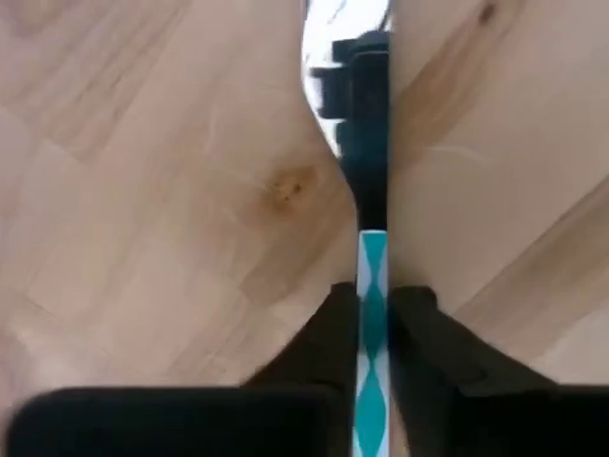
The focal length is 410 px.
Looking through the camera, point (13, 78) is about 8.3 centimetres away.
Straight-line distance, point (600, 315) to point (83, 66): 11.8 centimetres.
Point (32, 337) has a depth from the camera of 10.4 centimetres.
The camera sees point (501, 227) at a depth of 8.2 centimetres.
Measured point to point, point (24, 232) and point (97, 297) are 2.1 centimetres apart.
